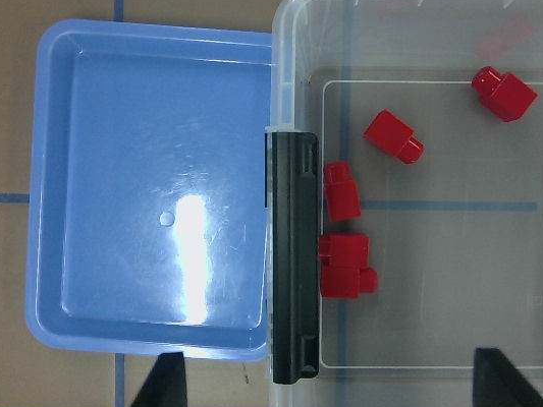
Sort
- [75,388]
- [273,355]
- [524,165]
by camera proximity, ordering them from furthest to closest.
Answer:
1. [75,388]
2. [524,165]
3. [273,355]

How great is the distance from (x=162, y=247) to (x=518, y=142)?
15.43 inches

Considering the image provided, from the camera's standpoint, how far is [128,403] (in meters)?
0.527

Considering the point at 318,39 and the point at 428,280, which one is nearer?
the point at 318,39

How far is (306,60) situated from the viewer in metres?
0.428

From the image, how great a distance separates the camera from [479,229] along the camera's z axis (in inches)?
19.45

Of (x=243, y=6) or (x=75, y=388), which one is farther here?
(x=75, y=388)

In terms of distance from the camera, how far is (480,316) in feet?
1.644

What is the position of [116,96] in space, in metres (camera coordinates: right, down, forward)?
(-0.162, -0.113, 0.500)

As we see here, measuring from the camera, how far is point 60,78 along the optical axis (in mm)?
487

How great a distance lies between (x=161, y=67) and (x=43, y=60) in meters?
0.113

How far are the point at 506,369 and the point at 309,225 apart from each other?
8.26 inches

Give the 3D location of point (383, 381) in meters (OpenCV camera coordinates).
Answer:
(0.121, 0.192, 0.510)

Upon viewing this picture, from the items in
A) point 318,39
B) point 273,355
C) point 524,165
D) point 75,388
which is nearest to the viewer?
point 273,355

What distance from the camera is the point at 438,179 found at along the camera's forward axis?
491 millimetres

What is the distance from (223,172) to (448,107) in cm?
24.6

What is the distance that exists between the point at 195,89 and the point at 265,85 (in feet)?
0.242

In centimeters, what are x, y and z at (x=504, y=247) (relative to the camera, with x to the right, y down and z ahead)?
(24.8, 4.7, 49.5)

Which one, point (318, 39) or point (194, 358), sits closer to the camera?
point (318, 39)

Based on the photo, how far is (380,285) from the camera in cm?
50.2

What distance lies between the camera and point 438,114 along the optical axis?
486 millimetres

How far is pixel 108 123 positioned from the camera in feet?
1.648

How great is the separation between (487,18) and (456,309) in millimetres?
298
